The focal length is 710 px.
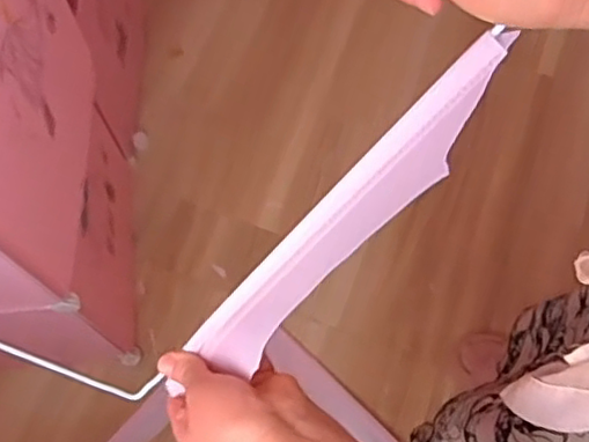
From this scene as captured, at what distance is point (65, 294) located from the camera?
867 millimetres

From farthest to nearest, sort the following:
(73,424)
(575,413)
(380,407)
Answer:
(73,424) → (380,407) → (575,413)

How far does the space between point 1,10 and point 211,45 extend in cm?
84.8

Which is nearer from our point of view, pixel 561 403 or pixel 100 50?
pixel 561 403

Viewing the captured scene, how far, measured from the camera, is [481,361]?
1183 mm

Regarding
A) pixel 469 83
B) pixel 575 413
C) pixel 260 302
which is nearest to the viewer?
pixel 469 83

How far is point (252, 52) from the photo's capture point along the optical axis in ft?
5.124

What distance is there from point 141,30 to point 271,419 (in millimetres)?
1155

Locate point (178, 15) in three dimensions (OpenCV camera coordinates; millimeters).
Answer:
(-239, -425, 1475)

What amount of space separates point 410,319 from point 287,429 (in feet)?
2.853

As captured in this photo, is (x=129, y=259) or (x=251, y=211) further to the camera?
(x=251, y=211)

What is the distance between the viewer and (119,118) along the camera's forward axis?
4.295 feet

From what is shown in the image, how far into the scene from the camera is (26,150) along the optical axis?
0.756m

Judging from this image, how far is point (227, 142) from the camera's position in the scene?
4.928ft

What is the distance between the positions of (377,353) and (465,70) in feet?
3.068

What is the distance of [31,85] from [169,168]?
64.0 centimetres

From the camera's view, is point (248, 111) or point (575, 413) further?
point (248, 111)

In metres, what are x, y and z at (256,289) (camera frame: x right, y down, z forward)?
(-0.022, 0.040, 0.407)

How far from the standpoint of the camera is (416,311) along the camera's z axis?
122.6 cm

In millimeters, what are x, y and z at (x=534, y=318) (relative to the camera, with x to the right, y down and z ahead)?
(211, 86, 613)

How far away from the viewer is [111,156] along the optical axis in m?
1.211

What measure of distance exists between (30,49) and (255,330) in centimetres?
51.7

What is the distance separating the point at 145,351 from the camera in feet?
4.092
